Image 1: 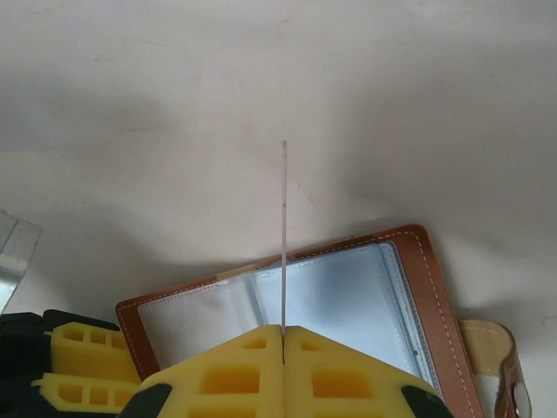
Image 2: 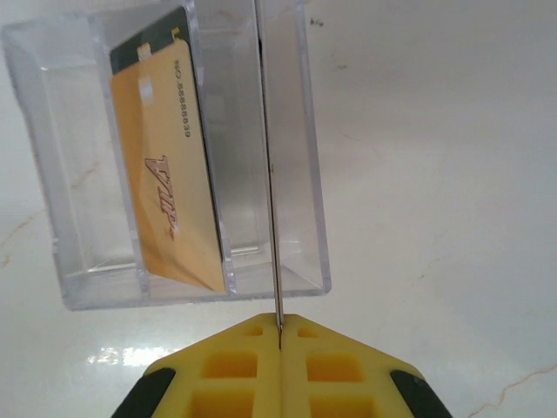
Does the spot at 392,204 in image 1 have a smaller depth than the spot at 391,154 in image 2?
yes
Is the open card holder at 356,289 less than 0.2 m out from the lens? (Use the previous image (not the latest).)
yes
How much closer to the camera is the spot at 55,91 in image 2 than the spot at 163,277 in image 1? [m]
0.043
